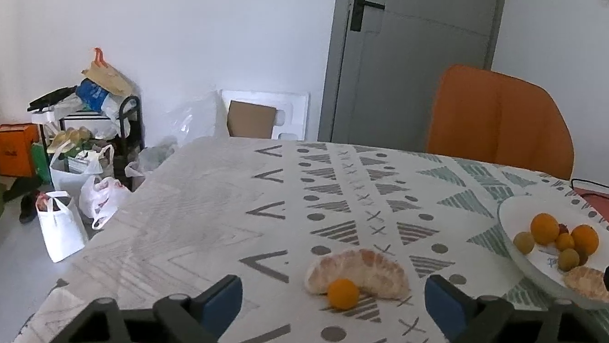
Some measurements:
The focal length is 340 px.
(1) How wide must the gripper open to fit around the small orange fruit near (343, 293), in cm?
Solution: Probably around 2.6 cm.
